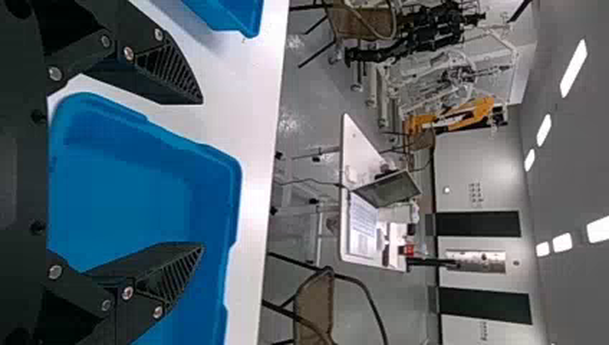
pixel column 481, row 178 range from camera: 679.5 centimeters
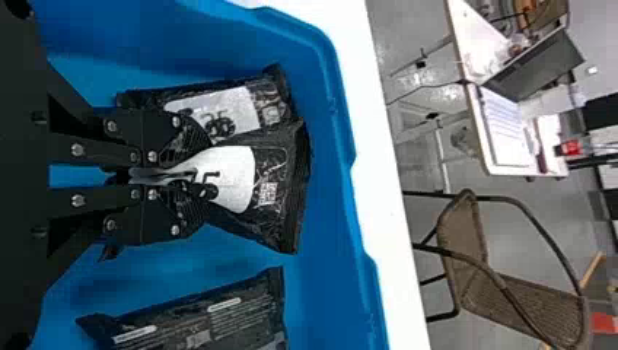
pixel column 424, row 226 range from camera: 196.5 centimeters
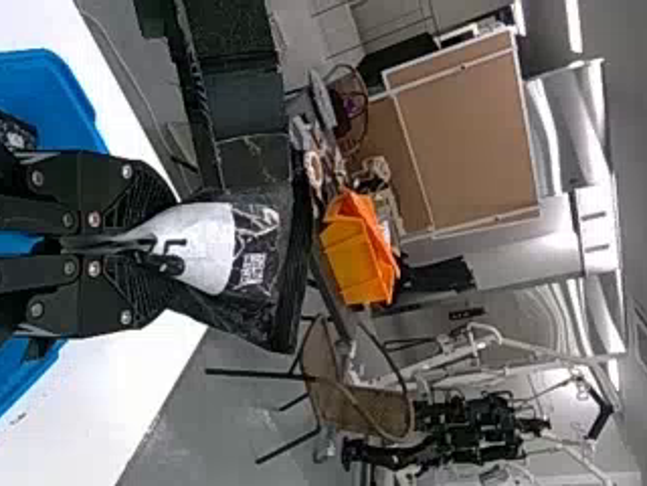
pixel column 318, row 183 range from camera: 138.9 centimeters
